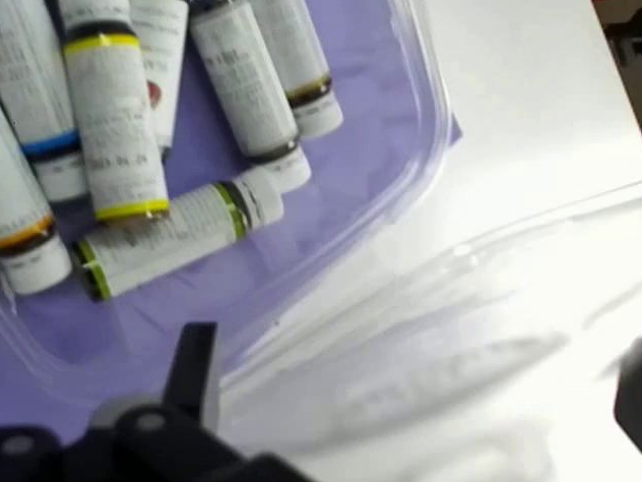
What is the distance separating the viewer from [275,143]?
0.285 m

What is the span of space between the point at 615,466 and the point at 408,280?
0.822ft

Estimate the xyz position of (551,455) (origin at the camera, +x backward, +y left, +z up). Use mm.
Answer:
(-469, -143, -134)

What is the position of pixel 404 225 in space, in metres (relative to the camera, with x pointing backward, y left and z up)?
(-0.365, -0.040, 0.007)

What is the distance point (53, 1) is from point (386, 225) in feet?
0.594

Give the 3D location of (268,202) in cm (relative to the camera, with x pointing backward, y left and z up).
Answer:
(-27.8, 2.0, 1.4)

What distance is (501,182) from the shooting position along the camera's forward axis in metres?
0.399

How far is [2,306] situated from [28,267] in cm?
2.5

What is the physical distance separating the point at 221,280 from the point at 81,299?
0.059 m

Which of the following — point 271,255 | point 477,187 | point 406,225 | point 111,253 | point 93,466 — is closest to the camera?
point 93,466

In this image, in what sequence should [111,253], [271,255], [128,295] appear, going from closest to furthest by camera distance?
[111,253] → [128,295] → [271,255]

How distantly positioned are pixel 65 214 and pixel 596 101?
1.024ft

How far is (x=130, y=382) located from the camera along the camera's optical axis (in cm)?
28.8

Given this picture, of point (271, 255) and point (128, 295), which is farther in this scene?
point (271, 255)

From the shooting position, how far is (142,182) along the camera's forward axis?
234 millimetres

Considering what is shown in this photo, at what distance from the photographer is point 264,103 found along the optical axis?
0.917 ft

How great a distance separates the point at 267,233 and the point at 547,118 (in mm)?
185

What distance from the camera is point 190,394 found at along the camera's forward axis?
0.125 meters

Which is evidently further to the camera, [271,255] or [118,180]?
[271,255]

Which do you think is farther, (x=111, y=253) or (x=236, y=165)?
(x=236, y=165)

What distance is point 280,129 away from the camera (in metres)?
0.285

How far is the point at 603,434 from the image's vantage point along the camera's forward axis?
19.67 inches

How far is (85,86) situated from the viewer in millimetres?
231
